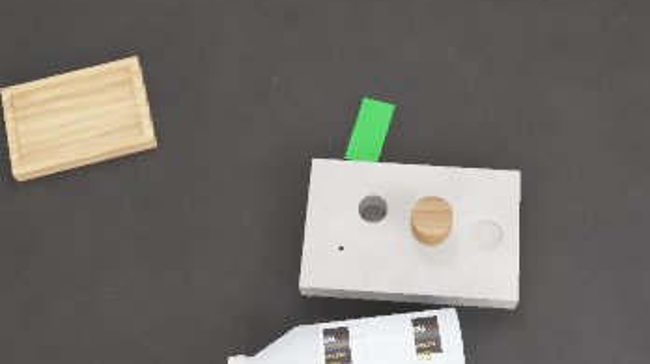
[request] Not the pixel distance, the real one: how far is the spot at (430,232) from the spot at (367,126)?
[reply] ~6.0 in
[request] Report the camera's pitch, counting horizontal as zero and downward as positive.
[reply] ~69 degrees
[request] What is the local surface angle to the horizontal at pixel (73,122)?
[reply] ~0 degrees
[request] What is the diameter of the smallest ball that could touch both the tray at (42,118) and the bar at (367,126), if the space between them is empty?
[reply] ~7.2 in
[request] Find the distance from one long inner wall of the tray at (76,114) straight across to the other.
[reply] ~3.1 in
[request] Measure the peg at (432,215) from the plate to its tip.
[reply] ~1.2 in
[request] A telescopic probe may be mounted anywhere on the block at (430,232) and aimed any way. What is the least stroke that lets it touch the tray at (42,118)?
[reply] ~6.2 in
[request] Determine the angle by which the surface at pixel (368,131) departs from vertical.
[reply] ~90 degrees
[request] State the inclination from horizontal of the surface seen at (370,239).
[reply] ~0 degrees
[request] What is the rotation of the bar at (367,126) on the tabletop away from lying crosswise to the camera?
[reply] ~73 degrees
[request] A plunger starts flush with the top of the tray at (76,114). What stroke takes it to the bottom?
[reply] ~0.3 in
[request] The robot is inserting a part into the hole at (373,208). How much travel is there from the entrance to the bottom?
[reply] ~1.1 in
